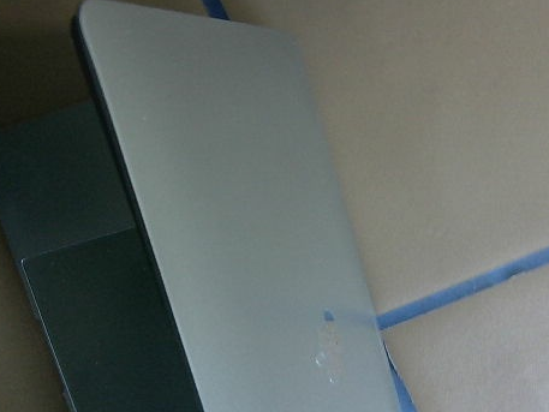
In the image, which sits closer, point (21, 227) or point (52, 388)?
point (21, 227)

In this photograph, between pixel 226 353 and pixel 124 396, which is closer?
pixel 226 353

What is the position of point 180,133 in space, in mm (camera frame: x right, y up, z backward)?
(-28, 22, -168)

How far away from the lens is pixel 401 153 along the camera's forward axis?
13.64 inches

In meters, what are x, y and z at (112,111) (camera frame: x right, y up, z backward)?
(-0.041, 0.024, -0.139)

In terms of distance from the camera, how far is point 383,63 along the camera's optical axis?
0.34m

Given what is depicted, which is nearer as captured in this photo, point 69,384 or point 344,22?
point 344,22

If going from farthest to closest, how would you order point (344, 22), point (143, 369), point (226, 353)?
point (143, 369) → point (344, 22) → point (226, 353)

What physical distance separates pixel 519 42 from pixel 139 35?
25.5 cm

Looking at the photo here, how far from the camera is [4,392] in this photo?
384 millimetres

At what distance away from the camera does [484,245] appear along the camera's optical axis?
13.92 inches

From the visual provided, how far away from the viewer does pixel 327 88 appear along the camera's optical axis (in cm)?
34.1

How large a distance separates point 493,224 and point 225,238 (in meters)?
0.23

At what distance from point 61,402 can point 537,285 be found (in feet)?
1.06

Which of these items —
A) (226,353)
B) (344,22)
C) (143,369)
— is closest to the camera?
(226,353)

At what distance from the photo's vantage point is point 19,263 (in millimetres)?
360

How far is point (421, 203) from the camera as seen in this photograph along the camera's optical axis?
351 mm

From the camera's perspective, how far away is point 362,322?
0.32 meters

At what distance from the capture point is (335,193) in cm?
33.4

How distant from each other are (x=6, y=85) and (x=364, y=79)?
0.743ft

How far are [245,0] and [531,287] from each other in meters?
0.25

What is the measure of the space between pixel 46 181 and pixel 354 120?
0.650 feet

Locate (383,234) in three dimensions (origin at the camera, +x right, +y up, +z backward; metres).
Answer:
(0.068, -0.018, -0.355)
